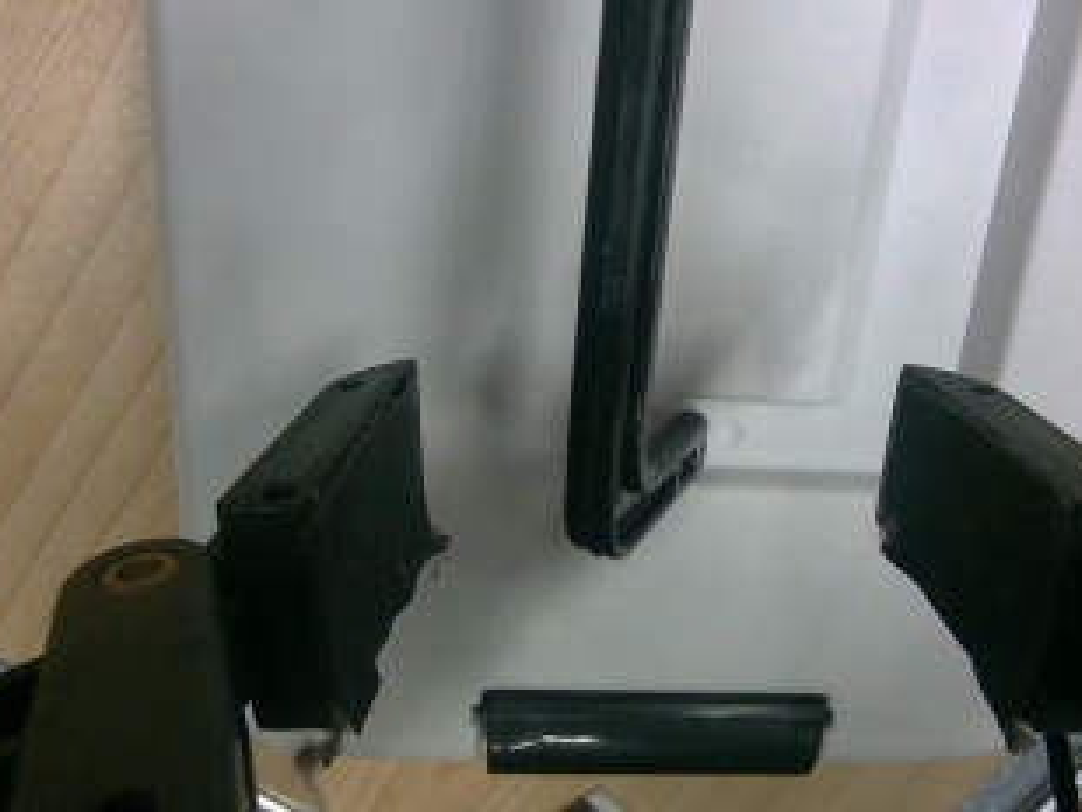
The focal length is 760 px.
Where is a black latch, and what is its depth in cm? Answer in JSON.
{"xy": [653, 729], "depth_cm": 15.2}
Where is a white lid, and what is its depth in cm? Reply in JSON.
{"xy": [369, 232], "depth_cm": 12.6}
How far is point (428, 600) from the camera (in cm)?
14.5
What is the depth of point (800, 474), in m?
0.146
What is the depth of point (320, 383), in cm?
13.2
